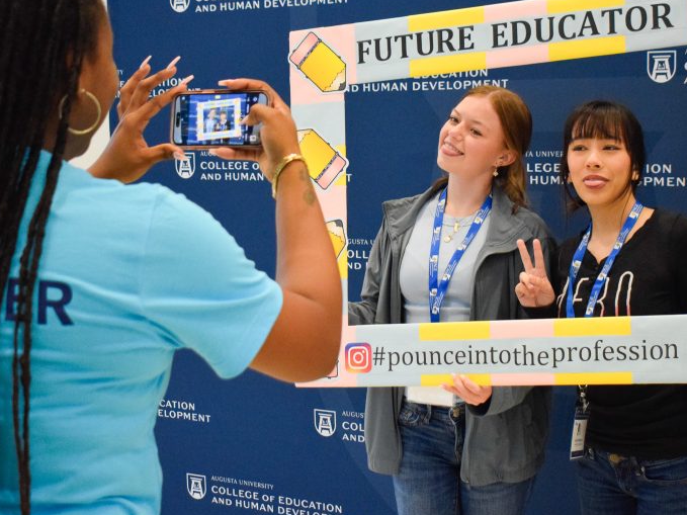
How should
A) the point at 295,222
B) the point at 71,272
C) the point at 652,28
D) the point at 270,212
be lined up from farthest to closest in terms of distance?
the point at 270,212, the point at 652,28, the point at 295,222, the point at 71,272

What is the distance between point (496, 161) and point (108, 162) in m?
1.31

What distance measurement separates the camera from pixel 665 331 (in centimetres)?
233

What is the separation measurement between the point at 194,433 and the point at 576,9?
8.11 ft

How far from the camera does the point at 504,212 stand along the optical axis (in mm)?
2642

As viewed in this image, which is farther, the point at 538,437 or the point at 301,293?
the point at 538,437

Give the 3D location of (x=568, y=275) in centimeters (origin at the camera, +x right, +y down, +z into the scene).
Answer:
(63, 5, 252)

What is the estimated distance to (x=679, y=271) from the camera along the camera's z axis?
2380mm

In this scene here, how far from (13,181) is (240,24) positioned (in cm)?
276

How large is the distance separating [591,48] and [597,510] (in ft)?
4.15

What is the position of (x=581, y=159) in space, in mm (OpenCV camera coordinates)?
(654, -270, 2472)

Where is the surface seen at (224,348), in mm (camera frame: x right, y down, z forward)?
(-151, 115, 1161)

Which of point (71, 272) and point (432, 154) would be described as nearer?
point (71, 272)

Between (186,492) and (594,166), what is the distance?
97.0 inches

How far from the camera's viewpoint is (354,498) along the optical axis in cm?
365

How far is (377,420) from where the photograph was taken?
274cm

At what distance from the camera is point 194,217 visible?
3.71 ft

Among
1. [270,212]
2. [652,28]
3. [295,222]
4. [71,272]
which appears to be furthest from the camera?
[270,212]

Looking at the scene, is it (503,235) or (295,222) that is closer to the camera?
(295,222)

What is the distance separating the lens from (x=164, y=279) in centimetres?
111

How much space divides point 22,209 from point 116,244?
12 cm

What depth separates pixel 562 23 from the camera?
2456 mm

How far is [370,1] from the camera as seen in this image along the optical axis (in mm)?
3458
